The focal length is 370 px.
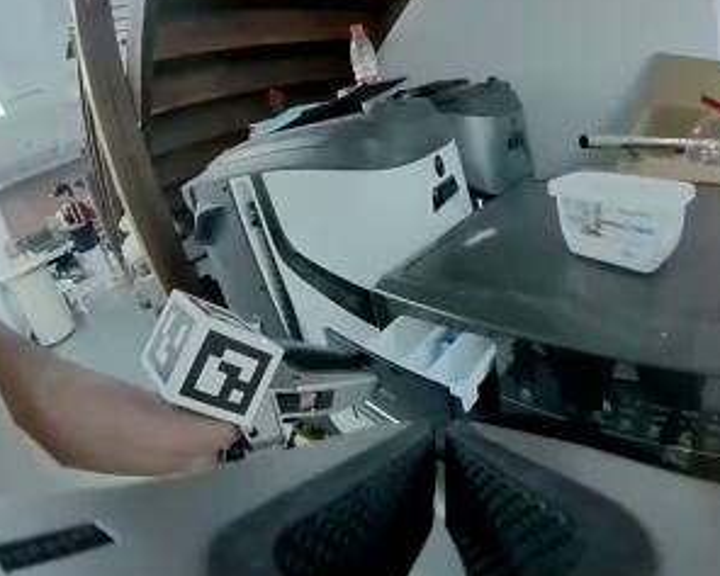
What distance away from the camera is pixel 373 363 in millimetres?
389

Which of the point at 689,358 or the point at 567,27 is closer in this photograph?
the point at 689,358

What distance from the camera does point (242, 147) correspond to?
33.48 inches

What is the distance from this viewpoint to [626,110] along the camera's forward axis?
114.7 cm

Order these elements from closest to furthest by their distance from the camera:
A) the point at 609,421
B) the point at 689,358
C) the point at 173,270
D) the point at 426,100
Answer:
the point at 689,358 < the point at 609,421 < the point at 426,100 < the point at 173,270

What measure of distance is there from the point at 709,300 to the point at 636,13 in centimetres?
145.2

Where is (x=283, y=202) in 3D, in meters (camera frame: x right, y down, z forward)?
(-0.162, -0.173, 0.756)

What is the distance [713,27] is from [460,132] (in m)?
1.123

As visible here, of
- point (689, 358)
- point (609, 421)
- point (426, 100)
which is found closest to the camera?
point (689, 358)

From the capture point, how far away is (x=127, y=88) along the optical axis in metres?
1.290

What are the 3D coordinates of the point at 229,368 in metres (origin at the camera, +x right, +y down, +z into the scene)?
(-0.092, 0.057, 0.261)

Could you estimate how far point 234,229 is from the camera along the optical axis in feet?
2.888

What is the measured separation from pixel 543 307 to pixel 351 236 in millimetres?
447

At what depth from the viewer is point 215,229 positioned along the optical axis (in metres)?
0.938

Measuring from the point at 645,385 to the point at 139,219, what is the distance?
1.708 meters

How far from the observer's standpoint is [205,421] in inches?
10.56

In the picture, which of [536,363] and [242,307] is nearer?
[536,363]

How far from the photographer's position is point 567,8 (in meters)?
1.074

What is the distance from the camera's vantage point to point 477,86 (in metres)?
1.177

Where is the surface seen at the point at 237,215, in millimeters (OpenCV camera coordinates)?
(-289, -164, 850)

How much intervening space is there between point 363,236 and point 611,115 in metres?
1.297

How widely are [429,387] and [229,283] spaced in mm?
810

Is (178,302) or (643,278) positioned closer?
(178,302)
